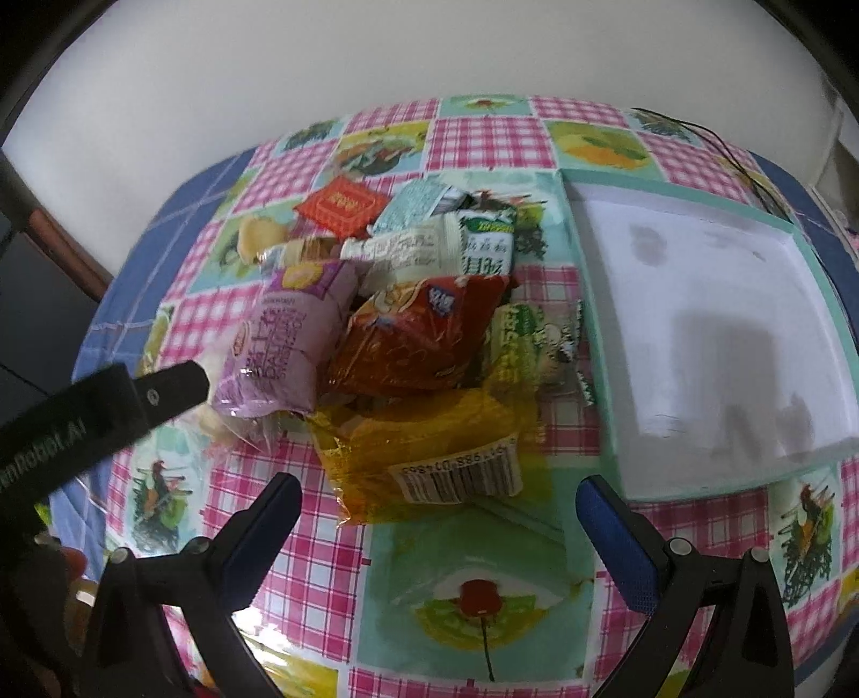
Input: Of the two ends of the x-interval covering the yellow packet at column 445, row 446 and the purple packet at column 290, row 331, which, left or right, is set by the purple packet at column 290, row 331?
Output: left
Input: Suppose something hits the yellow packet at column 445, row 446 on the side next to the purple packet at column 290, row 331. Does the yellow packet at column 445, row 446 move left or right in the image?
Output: right
